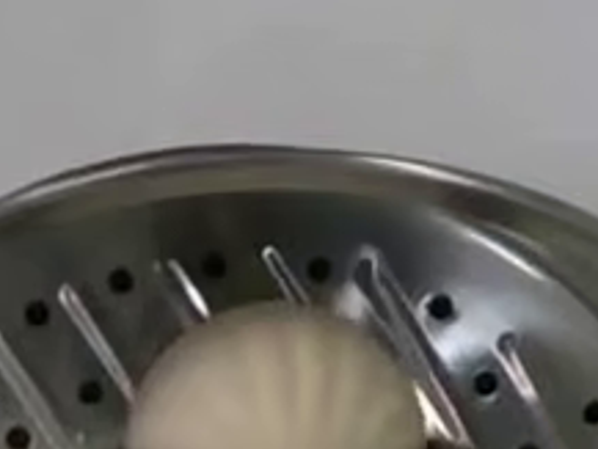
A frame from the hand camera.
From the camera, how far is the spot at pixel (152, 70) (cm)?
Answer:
Around 38.1 cm
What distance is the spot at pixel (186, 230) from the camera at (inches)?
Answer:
Around 9.3 in
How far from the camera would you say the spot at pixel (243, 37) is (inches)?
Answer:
Around 15.2 in
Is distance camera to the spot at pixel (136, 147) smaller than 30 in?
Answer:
Yep
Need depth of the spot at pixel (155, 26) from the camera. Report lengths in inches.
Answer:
Around 15.0 in
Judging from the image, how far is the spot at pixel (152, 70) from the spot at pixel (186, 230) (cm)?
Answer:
Around 16.2 cm
